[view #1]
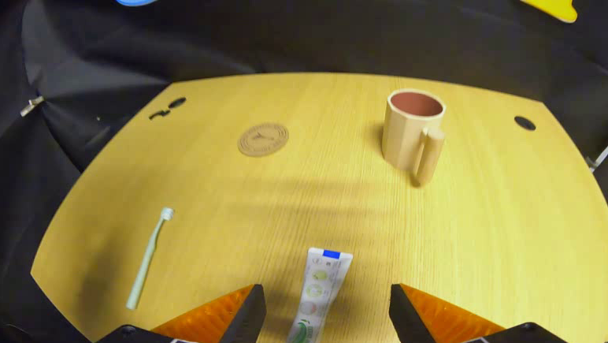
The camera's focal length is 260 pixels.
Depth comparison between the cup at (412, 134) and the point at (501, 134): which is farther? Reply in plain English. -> The point at (501, 134).
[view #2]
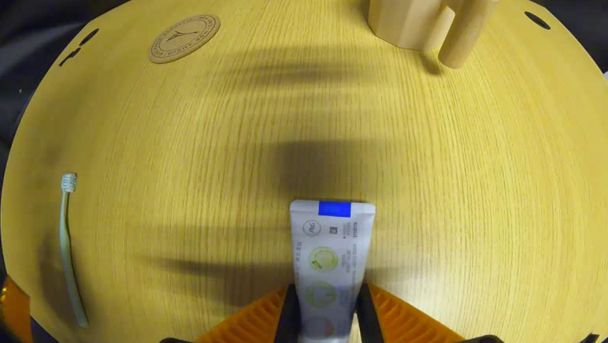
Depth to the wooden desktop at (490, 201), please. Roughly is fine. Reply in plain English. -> Close to 6 in.
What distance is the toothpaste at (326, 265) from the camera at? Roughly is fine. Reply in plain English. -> That's 5 in.
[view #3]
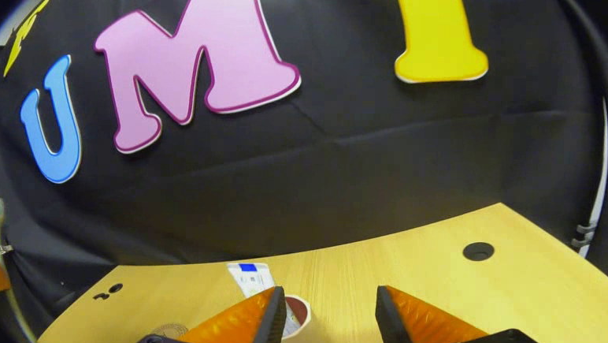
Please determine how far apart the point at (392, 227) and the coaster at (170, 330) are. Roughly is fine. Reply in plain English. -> 19 in or so.
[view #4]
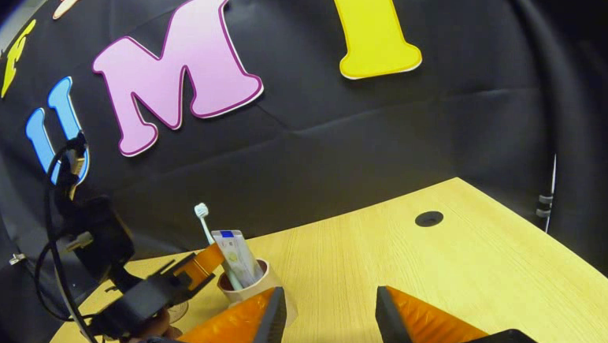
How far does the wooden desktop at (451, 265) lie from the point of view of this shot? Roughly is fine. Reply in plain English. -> Somewhere near 11 in.
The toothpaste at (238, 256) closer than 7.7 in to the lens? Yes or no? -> No.
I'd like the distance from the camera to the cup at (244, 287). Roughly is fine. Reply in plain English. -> Depth: 11 in.
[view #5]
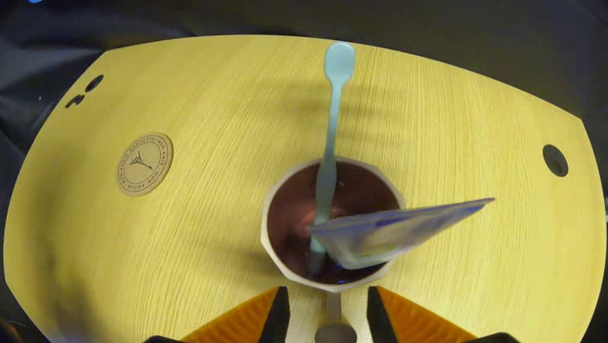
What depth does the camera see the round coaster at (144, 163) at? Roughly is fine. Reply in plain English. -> The depth is 11 in.
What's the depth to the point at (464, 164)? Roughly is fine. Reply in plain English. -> The camera is 9 in from the point at (464, 164).
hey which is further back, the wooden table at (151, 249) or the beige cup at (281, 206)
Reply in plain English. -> My answer is the wooden table.
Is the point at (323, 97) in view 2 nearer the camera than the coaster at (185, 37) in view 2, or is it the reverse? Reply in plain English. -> The point at (323, 97) in view 2 sits closer.
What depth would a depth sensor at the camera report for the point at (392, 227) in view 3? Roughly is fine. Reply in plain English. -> Depth: 18 in.
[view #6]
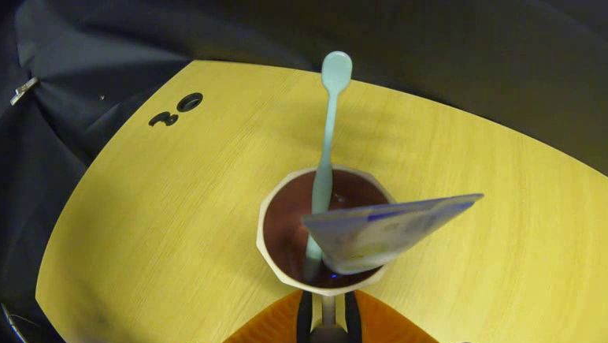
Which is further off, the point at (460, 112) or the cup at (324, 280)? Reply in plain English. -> That would be the point at (460, 112).
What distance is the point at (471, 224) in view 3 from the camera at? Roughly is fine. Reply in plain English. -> It's roughly 15 in from the lens.
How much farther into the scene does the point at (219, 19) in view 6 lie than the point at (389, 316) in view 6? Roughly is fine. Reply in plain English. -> The gap is 9 in.
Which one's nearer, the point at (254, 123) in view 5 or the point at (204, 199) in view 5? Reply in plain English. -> Closer: the point at (204, 199) in view 5
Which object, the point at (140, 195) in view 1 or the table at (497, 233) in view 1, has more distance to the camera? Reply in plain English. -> The point at (140, 195) in view 1 lies farther out.
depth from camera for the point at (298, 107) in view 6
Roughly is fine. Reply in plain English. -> It's roughly 16 in from the lens.
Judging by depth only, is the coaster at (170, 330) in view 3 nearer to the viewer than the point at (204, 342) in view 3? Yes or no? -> No.
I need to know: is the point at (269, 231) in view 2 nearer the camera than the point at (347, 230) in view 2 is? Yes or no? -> No.
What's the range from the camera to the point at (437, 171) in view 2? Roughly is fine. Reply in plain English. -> Somewhere near 6 in.
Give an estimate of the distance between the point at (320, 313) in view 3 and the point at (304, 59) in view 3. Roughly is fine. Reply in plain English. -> 17 in or so.
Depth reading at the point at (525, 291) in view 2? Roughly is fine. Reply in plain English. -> The camera is 5 in from the point at (525, 291) in view 2.
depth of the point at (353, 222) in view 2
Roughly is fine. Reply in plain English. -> 5 in.
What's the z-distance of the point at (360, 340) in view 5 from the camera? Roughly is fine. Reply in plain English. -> The depth is 7 in.
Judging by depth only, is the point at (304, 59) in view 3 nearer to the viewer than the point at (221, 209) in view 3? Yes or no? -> Yes.
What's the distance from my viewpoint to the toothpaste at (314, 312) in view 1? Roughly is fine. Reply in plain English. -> Maybe 9 in.
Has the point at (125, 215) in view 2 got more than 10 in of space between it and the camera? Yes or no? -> No.
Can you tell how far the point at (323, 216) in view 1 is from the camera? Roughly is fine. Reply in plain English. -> The point at (323, 216) in view 1 sits about 12 in away.
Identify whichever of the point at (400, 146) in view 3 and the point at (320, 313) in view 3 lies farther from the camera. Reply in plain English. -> The point at (400, 146) in view 3 is deeper.
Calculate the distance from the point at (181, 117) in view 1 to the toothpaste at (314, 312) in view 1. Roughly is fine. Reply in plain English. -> 22 in or so.
